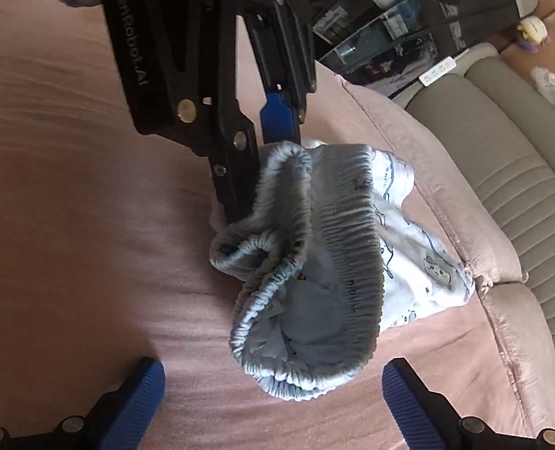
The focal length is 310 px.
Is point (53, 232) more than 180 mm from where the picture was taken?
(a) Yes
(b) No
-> b
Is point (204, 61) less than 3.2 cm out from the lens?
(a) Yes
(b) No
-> b
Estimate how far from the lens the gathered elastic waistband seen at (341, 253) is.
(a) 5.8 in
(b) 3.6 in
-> b
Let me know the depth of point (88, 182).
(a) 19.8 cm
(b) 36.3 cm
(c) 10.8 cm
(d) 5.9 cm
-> c
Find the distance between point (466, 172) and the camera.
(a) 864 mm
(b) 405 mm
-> a
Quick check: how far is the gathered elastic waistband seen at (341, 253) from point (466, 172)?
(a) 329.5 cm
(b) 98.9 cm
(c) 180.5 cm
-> b
